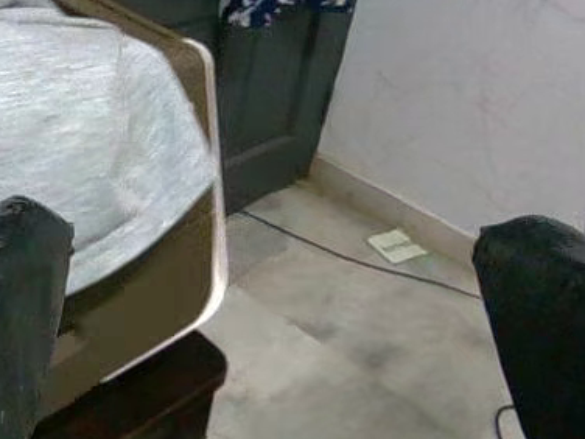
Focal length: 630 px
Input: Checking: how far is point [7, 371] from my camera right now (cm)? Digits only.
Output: 7.2
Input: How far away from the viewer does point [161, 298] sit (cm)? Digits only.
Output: 40.2
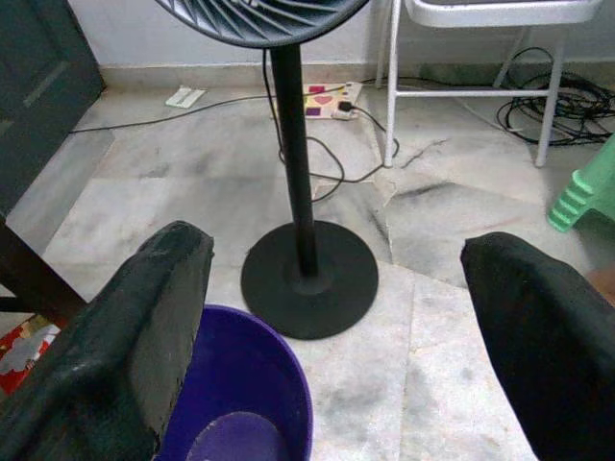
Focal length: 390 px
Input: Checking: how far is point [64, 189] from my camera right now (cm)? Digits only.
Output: 105.3
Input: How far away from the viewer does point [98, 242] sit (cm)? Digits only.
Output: 93.1
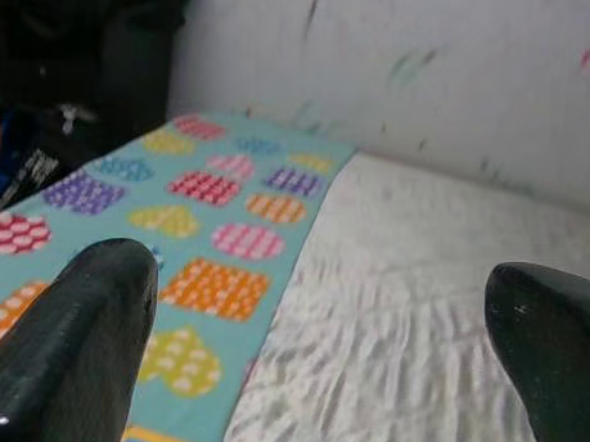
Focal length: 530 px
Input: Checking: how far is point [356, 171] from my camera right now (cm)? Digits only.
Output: 135.9
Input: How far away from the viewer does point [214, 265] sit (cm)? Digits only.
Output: 81.4
